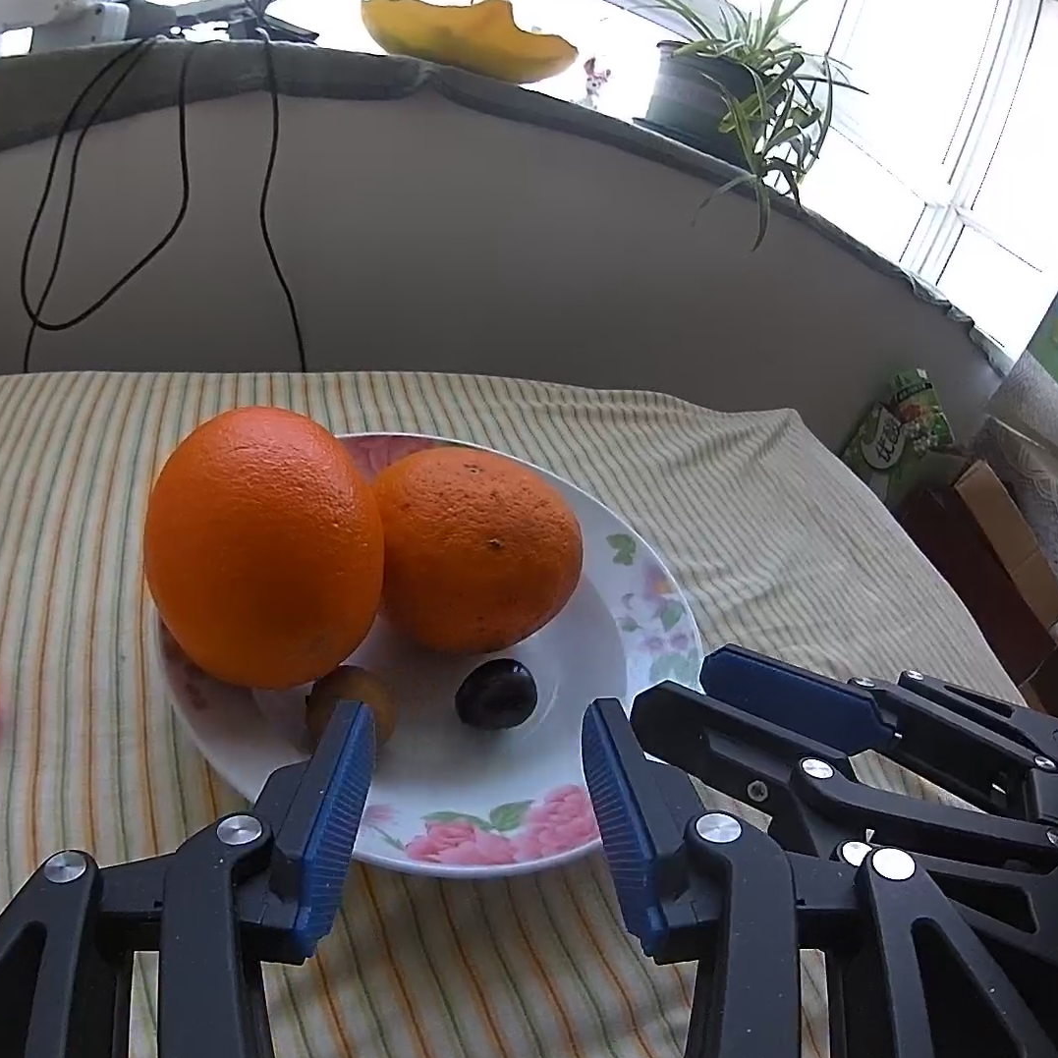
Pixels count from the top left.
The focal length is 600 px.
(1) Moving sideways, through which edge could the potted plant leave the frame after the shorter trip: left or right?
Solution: Right
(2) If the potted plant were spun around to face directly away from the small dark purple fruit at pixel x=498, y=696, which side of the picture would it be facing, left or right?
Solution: Right
